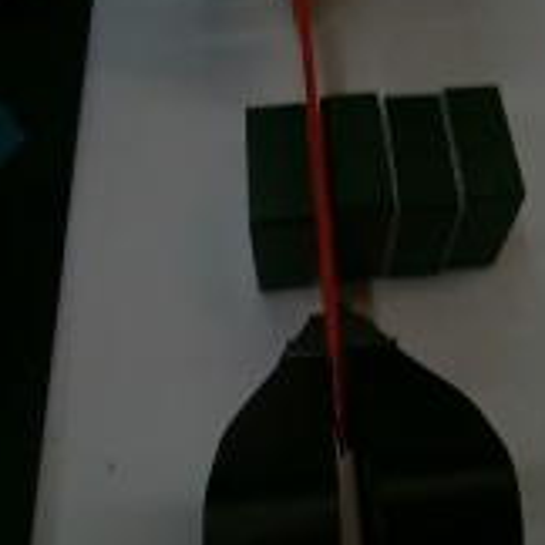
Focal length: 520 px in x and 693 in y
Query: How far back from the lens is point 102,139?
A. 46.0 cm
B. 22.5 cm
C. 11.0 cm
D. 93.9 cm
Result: B
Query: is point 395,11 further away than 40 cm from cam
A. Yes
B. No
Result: B
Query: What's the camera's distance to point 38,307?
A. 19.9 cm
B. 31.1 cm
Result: A
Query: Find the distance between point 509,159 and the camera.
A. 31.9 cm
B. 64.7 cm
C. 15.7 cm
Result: C
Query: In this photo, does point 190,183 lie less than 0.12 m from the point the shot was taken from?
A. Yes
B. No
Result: B
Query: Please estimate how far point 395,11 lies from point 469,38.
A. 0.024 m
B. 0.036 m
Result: B
